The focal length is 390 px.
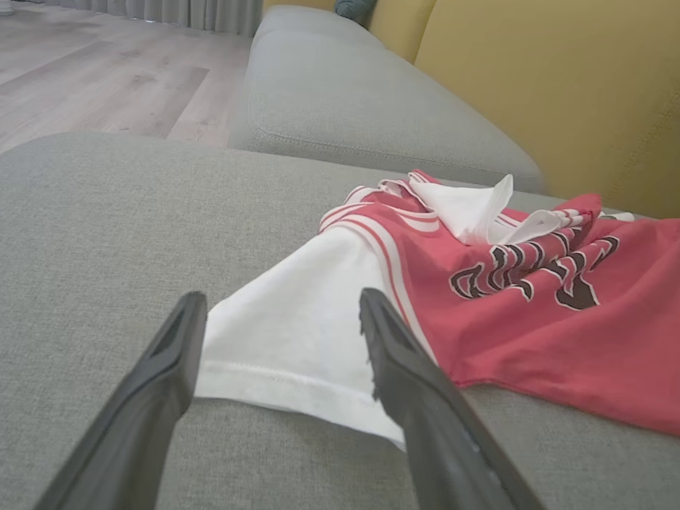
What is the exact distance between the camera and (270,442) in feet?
0.559

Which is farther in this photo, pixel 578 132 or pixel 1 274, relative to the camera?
pixel 578 132

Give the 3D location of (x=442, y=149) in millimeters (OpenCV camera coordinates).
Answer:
(166, -175, 678)

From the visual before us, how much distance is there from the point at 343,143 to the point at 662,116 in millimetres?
468

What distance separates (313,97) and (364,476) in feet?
2.178

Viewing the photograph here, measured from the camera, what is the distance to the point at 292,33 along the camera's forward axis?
51.42 inches

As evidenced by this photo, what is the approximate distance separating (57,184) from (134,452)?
12.66 inches

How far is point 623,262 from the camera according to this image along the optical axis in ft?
1.169

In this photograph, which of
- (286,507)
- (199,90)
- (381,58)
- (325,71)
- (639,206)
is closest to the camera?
(286,507)

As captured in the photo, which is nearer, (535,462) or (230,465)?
(230,465)

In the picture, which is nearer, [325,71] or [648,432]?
[648,432]

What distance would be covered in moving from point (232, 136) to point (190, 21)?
327.7cm

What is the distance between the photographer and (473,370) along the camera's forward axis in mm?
218

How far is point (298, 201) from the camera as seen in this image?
1.118ft

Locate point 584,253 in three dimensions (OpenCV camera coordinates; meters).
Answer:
(0.176, -0.001, 0.306)

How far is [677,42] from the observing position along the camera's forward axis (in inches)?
23.87

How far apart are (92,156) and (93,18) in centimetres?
343.7

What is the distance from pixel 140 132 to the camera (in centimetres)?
127.8

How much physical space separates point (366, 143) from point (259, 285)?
49.5 centimetres

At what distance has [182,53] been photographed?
235.2 centimetres

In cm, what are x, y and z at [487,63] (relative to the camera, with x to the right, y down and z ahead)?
(37.2, -48.8, 105.8)

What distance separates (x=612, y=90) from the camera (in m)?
0.693

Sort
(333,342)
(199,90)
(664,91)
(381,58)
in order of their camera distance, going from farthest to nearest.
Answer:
1. (199,90)
2. (381,58)
3. (664,91)
4. (333,342)
